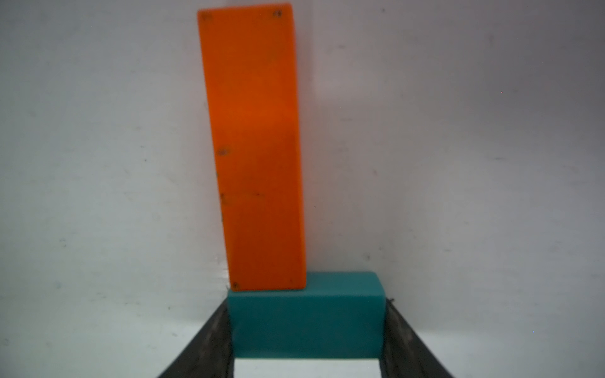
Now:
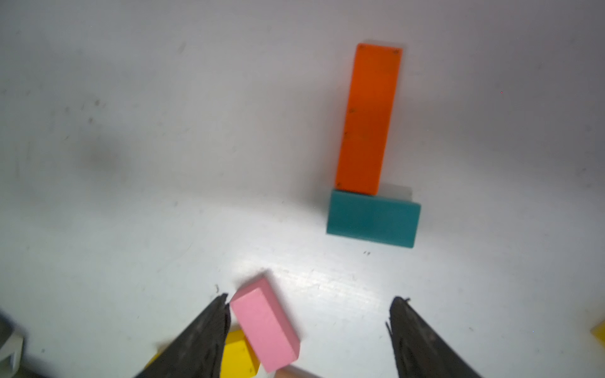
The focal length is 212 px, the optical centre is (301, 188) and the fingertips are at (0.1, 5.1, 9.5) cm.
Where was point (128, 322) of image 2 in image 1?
out of view
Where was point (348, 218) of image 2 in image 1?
[266, 337]
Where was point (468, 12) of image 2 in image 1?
out of view
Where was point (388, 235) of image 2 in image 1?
[334, 348]
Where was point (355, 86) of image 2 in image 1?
[215, 104]
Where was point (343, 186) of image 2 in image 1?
[244, 286]
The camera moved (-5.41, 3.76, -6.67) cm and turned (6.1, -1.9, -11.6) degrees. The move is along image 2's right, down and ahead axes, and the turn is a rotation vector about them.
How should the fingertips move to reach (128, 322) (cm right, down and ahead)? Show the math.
Same point in image 1: out of view, so can't triangulate
Estimated depth ~ 17.6 cm
Right of the camera ~ -14.4 cm
Down from the camera ~ 10.4 cm
Offset = (right, down, depth) - fingertips = (-14.4, 10.4, 17.6) - (0.1, 5.1, 9.5) = (-14.5, 5.3, 8.1) cm
Would the fingertips close on that exact spot? no
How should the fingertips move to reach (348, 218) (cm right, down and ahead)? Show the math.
Same point in image 1: (266, 337)
Lens distortion: small
With the camera's turn undone = (266, 337) rotated by (-6.1, 1.9, 11.6) degrees = (237, 362)
Parallax in y = 362 - 218 = 144 px
Pixels from centre = 362 - 188 = 174 px
Depth = (focal length * move down - pixels from centre * move ahead) / parallax = (212 * 3.76 - 174 * (-6.67)) / 144 = (797.12 - (-1160.58)) / 144 = 1957.7 / 144 = 13.6 cm
Right of the camera = (x - centre x) * depth / focal length = (348 - 301) * 13.6 / 212 = 3.0 cm
Down from the camera = (y - centre y) * depth / focal length = (218 - 188) * 13.6 / 212 = 1.9 cm
Offset = (right, down, depth) - fingertips = (3.0, 1.9, 13.6) - (0.1, 5.1, 9.5) = (2.9, -3.2, 4.1) cm
Would the fingertips close on that exact spot? no
